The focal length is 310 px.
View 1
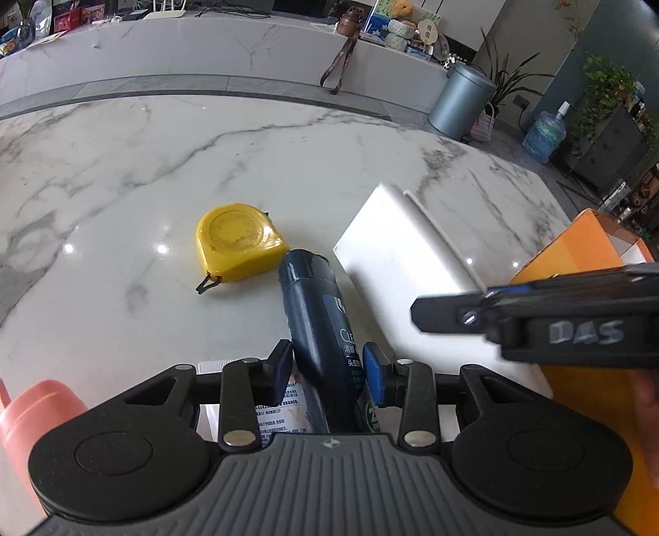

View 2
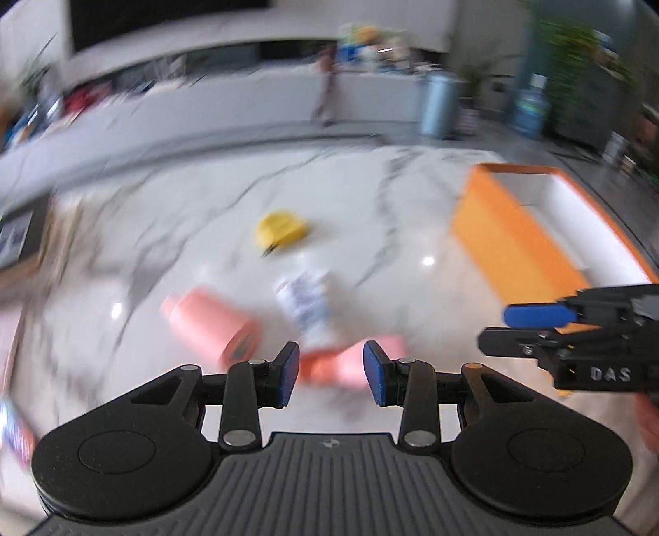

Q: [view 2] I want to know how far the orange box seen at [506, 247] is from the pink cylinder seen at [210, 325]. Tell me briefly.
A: Best guess: 33.0 centimeters.
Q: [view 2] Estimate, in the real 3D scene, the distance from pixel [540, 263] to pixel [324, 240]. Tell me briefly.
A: 26.4 centimeters or so.
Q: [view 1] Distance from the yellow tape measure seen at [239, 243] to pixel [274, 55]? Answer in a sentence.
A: That's roughly 145.6 centimeters.
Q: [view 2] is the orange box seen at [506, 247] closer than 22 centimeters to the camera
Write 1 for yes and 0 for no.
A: 0
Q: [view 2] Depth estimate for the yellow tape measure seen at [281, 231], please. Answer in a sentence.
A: The camera is 37.1 centimeters from the yellow tape measure seen at [281, 231].
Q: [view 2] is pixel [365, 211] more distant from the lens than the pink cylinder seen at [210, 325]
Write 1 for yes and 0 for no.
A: 1
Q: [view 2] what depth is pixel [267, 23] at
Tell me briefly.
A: Roughly 129.3 centimeters from the viewpoint.
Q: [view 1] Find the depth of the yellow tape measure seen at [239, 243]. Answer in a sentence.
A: It's about 18.3 centimeters away.
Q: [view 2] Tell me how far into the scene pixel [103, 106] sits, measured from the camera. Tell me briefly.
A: Roughly 118.2 centimeters from the viewpoint.
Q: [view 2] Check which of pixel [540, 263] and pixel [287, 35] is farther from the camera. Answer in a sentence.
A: I'd go with pixel [287, 35].
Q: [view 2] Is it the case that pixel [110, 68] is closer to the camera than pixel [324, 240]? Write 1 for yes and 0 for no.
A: 0
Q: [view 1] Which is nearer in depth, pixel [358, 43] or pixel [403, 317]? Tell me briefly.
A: Pixel [403, 317], I think.
